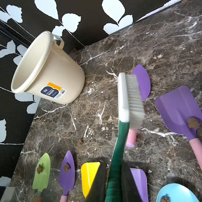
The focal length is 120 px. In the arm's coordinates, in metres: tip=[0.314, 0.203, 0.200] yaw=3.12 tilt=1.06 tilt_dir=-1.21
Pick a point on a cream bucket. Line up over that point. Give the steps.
Cream bucket: pixel (56, 74)
Going straight down, the gripper lands at: (113, 167)
Gap right in the image ≈ -0.239 m
Gap up in the image ≈ 0.232 m
Image right, in the arm's axes = (cos(yaw), sin(yaw)) = (cos(3.12), sin(3.12)) = (-1.000, 0.022)
Image up, in the arm's axes = (-sin(yaw), cos(yaw)) = (-0.022, -1.000)
Move = gap right × image right + gap up × image up = -0.239 × (-1.000, 0.022) + 0.232 × (-0.022, -1.000) = (0.234, -0.237) m
Goal = tip + move = (0.314, 0.203) + (0.234, -0.237) = (0.548, -0.034) m
Distance to move = √(0.234² + (-0.237)²) = 0.333 m
Lined up to begin with (within 0.02 m)? 0.333 ≥ 0.02, so no
